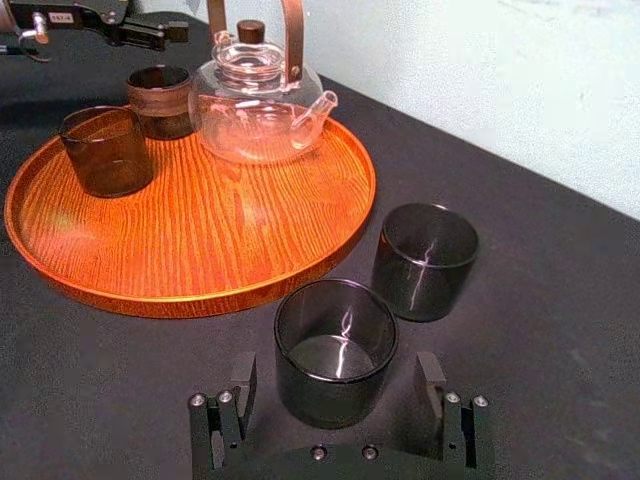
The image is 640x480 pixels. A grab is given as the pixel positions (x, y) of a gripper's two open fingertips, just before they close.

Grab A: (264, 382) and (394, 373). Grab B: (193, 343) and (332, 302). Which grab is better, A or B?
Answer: A

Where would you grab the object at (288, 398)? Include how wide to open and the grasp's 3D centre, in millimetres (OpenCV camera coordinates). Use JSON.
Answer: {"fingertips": [[261, 363], [400, 385]], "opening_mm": 87, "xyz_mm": [5, 80, 243]}

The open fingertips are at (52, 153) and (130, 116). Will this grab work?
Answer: No

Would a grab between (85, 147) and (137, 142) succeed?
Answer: No

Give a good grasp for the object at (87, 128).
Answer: [[57, 164], [158, 142]]

